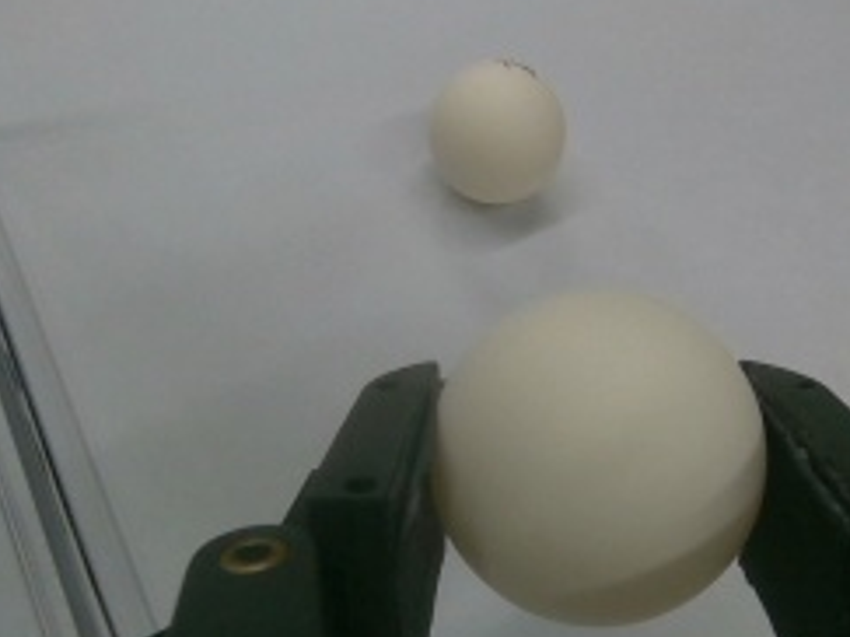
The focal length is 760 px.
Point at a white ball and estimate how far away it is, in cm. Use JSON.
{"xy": [494, 110], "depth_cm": 20.2}
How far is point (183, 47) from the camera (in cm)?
23.9
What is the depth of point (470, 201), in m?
0.230
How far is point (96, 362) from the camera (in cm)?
18.0
